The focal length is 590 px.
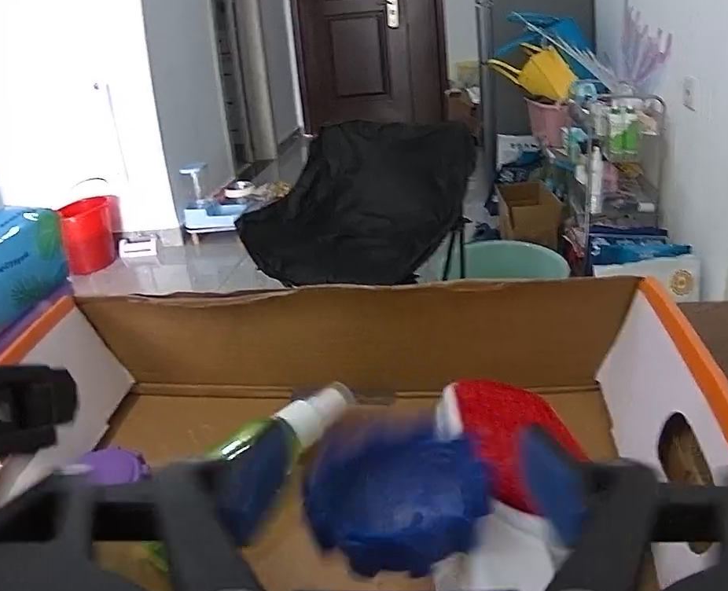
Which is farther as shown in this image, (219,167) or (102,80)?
(219,167)

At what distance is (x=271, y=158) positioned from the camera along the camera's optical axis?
12.406ft

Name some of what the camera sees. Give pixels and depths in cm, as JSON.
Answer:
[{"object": "red brush", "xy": [505, 419], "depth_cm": 23.0}]

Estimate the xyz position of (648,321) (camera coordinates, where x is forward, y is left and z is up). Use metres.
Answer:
(0.254, -0.135, -0.012)

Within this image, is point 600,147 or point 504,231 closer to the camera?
point 600,147

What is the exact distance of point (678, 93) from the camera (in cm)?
147.2

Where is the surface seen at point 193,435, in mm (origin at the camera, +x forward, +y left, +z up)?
(306, 94, -76)

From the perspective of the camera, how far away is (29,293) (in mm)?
326

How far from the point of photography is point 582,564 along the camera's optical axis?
0.06 m

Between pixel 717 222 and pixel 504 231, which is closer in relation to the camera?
pixel 717 222

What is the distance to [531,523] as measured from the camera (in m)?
0.16

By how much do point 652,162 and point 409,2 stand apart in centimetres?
302.1

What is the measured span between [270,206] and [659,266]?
103.3 cm

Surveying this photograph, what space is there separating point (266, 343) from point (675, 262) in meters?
1.37

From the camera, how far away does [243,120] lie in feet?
11.63

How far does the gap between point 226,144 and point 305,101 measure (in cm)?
144.1

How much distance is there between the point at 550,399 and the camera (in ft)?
0.98

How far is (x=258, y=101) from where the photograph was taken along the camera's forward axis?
3.65 m
